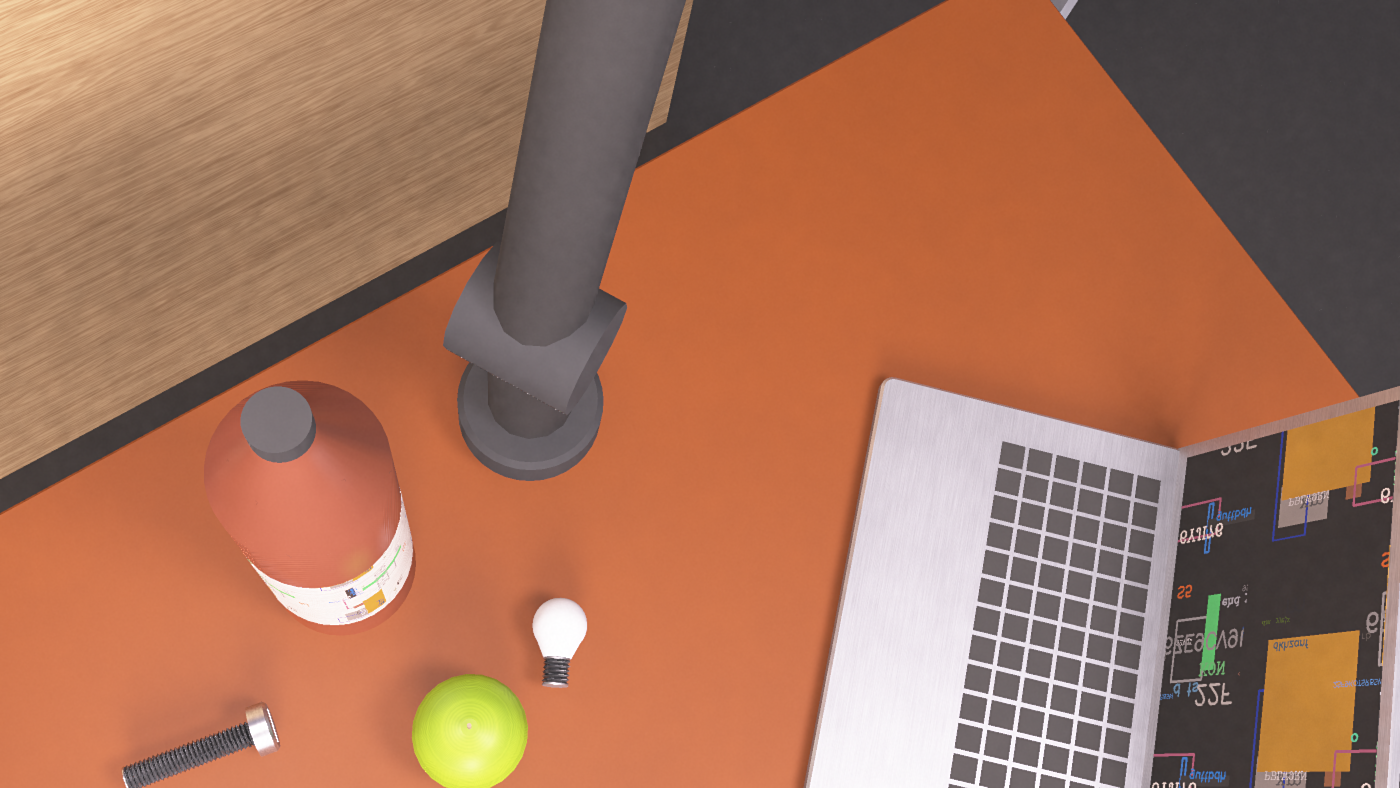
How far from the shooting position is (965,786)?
0.94 m

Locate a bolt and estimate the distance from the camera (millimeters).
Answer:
(207, 749), 881 millimeters

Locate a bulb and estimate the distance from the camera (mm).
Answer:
(558, 637), 917 mm

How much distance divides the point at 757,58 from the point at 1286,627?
4.384 ft

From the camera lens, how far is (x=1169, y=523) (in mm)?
1010

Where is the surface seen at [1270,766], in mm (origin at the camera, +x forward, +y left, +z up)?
(859, -324, -212)

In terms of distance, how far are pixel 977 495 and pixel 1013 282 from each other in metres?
0.16

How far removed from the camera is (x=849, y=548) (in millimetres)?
983

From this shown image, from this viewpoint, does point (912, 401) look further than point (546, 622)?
Yes

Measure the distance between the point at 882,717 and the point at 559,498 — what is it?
0.25 metres

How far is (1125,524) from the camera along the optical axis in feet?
3.30

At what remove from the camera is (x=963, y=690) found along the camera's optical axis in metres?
0.96

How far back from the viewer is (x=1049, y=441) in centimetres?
101.8

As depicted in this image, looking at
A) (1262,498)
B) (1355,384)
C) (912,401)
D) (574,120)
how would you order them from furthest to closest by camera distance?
(1355,384) → (912,401) → (1262,498) → (574,120)

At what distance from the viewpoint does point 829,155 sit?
107.7cm

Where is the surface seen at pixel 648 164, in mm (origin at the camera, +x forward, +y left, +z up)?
(1057, 36, 160)

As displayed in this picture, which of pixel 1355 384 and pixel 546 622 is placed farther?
pixel 1355 384

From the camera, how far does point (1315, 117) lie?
2.14m

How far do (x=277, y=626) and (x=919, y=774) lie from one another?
40.6 centimetres
